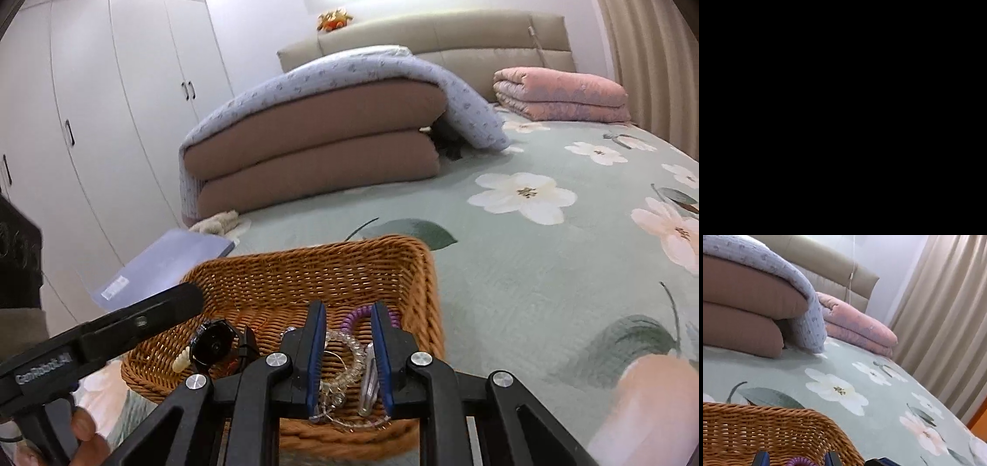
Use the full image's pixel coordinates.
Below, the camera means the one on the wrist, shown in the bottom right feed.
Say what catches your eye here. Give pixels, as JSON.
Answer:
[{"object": "purple coil bracelet", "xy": [800, 464]}]

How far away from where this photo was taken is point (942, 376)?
5.738 ft

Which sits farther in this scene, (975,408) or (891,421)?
(975,408)

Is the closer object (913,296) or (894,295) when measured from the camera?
(913,296)

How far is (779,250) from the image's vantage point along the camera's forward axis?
1.405 metres

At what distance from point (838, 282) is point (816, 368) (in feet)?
4.339

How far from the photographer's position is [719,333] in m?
0.429

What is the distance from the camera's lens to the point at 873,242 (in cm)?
196.6

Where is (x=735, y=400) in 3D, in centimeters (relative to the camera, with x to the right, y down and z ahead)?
(-17.6, 7.6, 30.6)

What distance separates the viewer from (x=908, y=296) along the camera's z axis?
7.428ft

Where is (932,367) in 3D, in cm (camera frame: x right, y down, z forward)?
(80.6, 11.5, 184.6)

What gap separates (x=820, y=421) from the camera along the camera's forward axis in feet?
0.884

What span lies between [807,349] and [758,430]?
0.503 meters

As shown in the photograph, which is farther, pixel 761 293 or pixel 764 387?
pixel 761 293

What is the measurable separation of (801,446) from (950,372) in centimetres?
174.6

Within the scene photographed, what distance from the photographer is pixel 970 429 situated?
1.440 meters

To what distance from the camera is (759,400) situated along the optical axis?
0.338 meters

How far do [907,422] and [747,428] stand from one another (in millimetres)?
502
